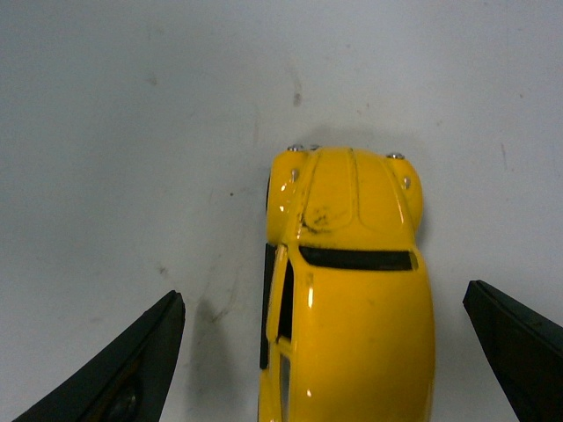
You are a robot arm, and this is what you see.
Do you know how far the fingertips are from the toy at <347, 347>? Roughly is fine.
about 1 inch

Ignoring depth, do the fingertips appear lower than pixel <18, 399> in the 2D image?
no

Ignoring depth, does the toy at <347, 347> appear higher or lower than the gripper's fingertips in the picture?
lower

